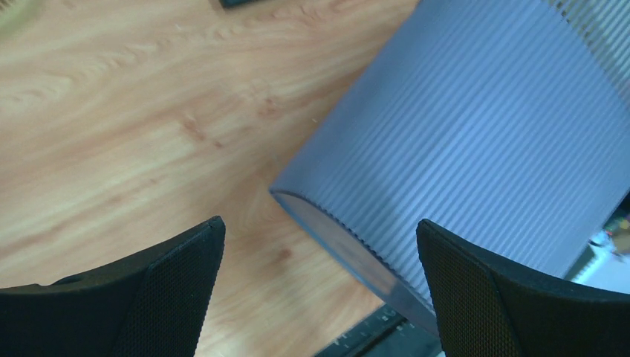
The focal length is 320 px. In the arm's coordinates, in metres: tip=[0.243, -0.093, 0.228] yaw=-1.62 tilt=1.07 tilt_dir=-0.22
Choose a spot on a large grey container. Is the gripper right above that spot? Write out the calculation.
Large grey container: pixel (471, 137)
Where the gripper would land: (262, 229)
Error right in the picture ≈ 0.097 m
Error up in the picture ≈ 0.054 m
Picture right, in the arm's axes = (cos(yaw), sin(yaw)) = (cos(-1.62), sin(-1.62)) = (-0.049, -0.999)
Picture up, in the arm's axes = (-sin(yaw), cos(yaw)) = (0.999, -0.049)
Move = error right × picture right + error up × picture up = 0.097 × (-0.049, -0.999) + 0.054 × (0.999, -0.049) = (0.049, -0.100) m
Target = tip + move = (0.243, -0.093) + (0.049, -0.100) = (0.292, -0.193) m
Length of the move = √(0.049² + (-0.100)²) = 0.111 m
Lined up (within 0.02 m)? 0.111 ≥ 0.02, so no
